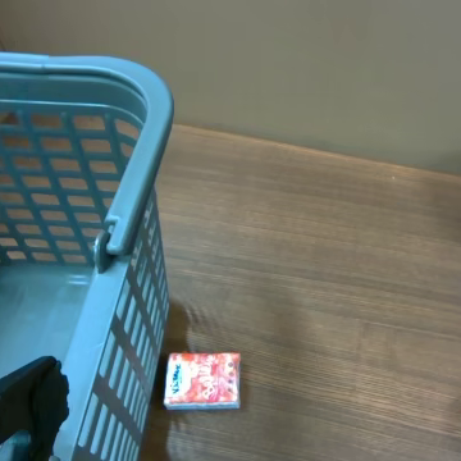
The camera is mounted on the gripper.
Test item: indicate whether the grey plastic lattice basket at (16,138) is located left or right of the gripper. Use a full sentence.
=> For alignment with the grey plastic lattice basket, the direction of travel is left.
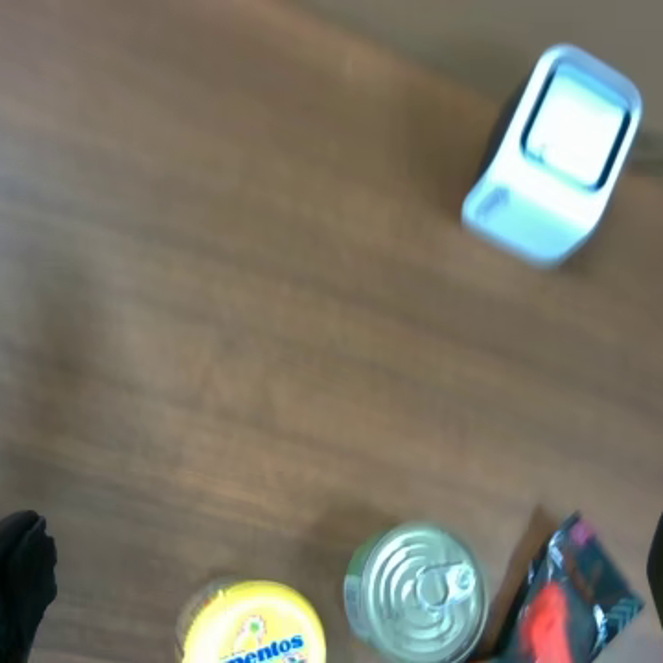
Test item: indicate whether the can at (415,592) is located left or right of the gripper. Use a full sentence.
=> For alignment with the can at (415,592), the direction of travel is right.
